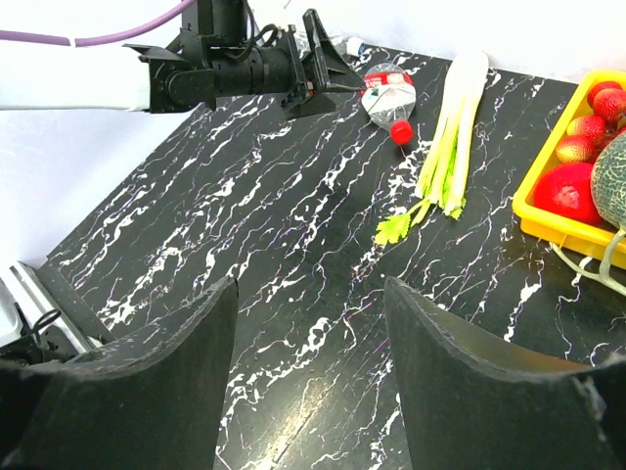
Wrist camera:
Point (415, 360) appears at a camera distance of 4 inches.
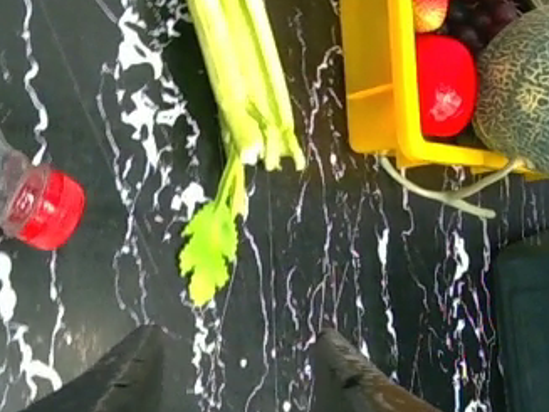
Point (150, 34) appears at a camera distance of 14 inches.
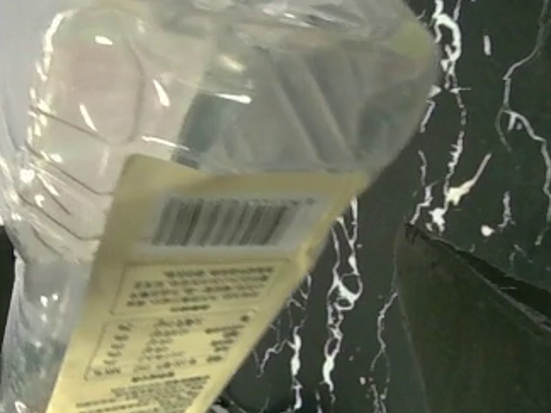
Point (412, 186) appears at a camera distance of 15 inches.
